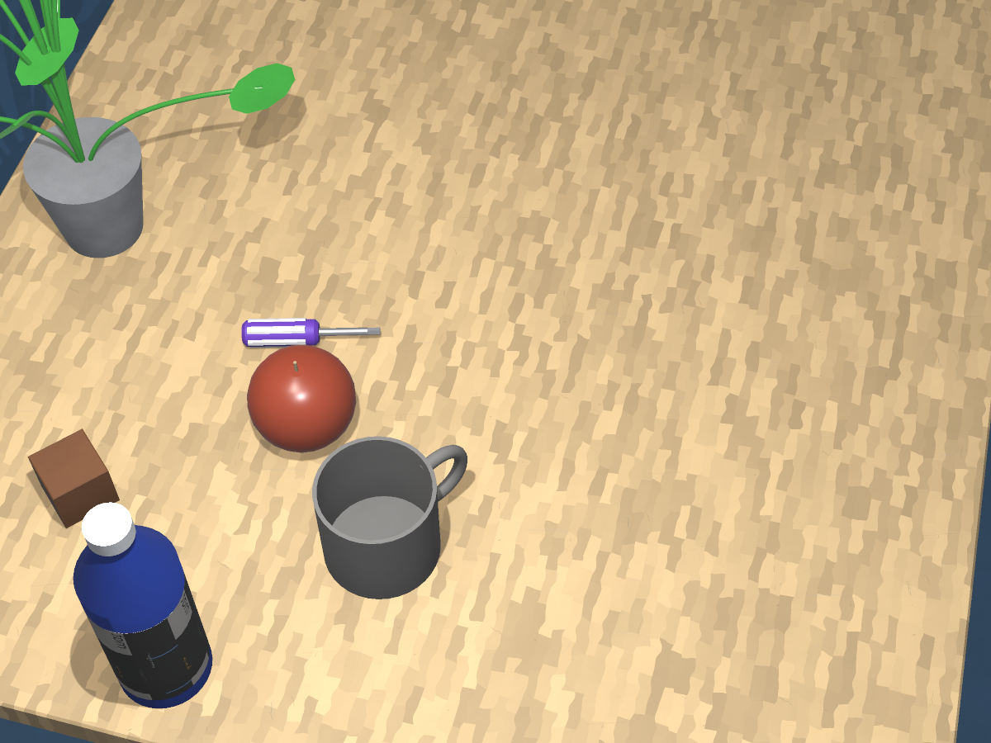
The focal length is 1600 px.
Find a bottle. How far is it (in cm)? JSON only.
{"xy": [141, 608], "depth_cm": 99.3}
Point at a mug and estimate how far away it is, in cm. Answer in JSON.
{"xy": [380, 508], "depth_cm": 119.4}
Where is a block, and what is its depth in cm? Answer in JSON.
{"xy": [73, 477], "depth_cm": 116.4}
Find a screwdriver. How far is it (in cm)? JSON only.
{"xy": [292, 332], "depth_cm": 126.7}
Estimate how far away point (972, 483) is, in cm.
120.9
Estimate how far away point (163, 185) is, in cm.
138.3
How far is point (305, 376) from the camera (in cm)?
117.6
